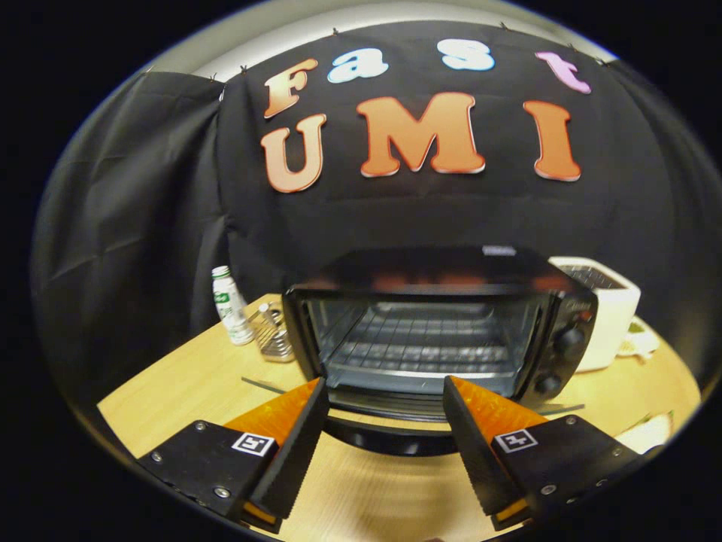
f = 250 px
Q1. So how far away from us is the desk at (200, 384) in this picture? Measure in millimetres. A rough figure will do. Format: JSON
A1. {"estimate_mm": 311}

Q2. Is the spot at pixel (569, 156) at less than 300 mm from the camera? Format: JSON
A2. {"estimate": false}

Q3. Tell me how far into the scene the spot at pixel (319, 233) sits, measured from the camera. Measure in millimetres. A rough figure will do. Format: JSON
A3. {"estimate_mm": 757}

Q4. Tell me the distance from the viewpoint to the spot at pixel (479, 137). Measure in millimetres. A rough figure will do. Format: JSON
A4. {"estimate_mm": 496}

